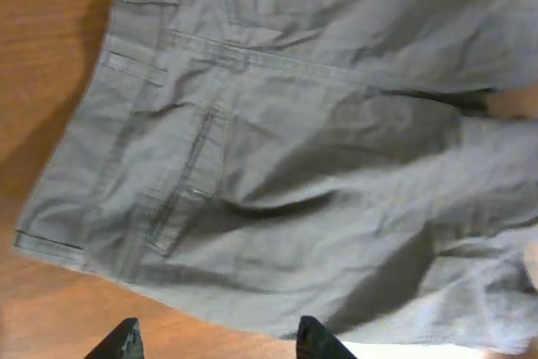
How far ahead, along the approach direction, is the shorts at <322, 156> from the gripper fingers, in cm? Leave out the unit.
26.4
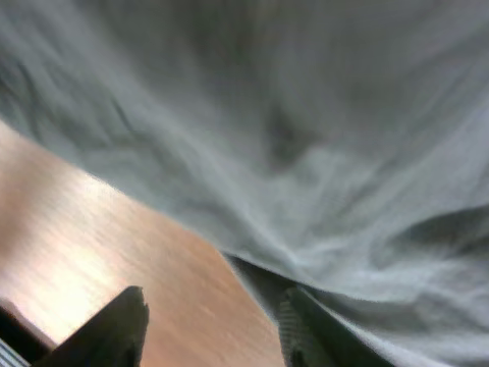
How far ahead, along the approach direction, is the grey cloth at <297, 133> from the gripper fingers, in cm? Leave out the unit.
6.2
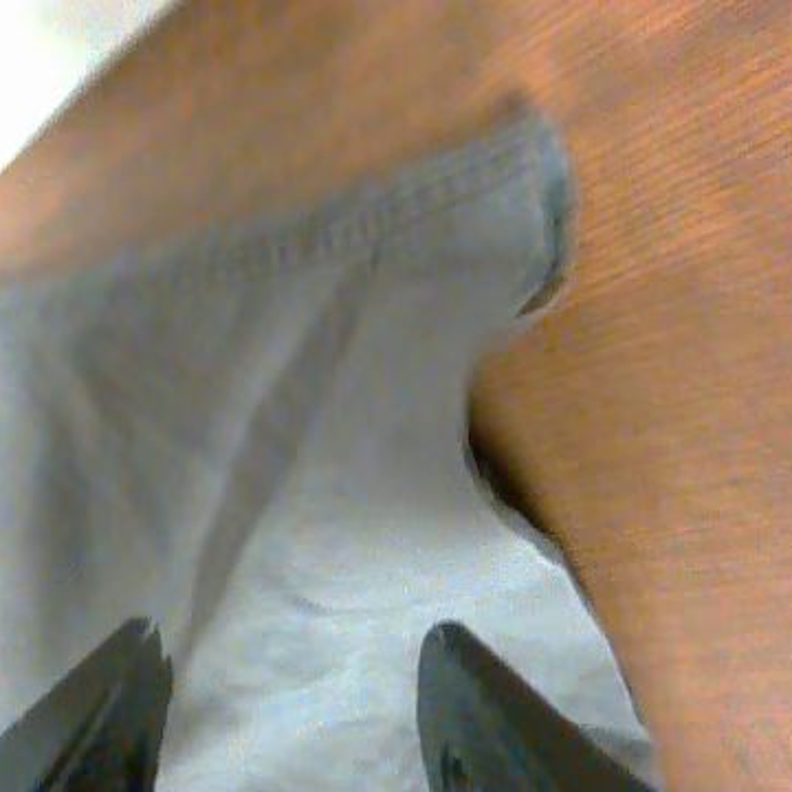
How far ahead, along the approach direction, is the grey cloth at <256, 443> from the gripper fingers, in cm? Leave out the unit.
13.6
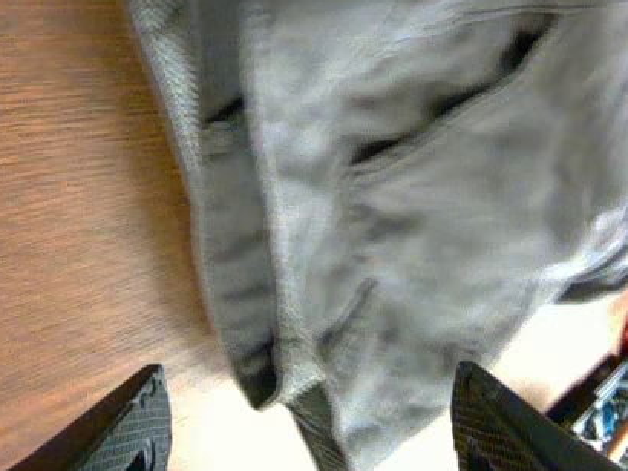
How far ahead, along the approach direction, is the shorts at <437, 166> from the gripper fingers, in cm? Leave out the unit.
15.1
